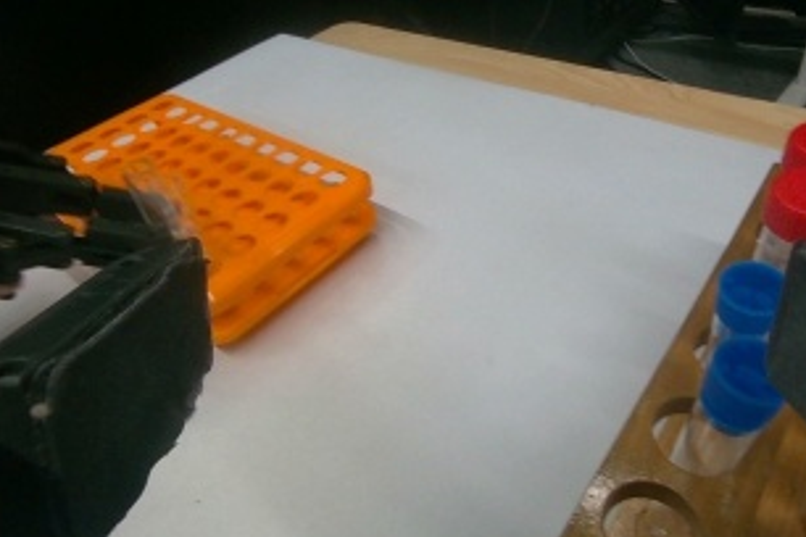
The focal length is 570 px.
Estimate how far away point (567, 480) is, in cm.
23.0
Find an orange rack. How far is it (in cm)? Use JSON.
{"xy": [280, 211], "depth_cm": 31.9}
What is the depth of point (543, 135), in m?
0.427
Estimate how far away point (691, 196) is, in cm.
35.2
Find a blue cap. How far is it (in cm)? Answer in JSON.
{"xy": [741, 401], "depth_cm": 11.6}
